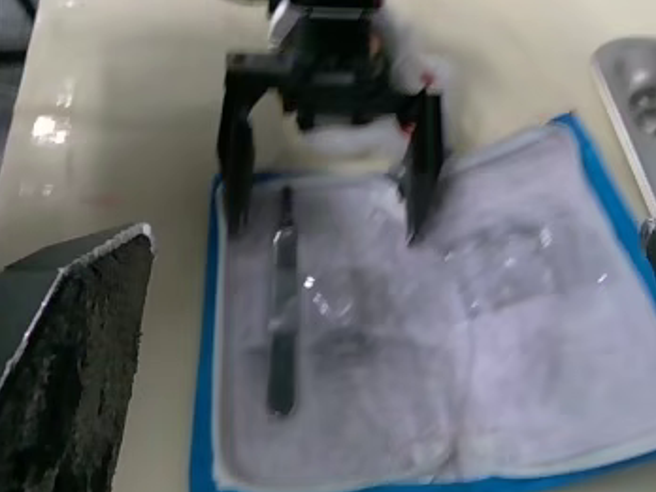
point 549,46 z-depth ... 17 in.
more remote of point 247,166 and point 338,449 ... Point 247,166.
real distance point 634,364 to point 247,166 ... 7 in.
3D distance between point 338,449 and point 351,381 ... 1 in.
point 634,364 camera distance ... 10 in.
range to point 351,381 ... 10 in.
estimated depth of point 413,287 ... 11 in.
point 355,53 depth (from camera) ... 13 in.
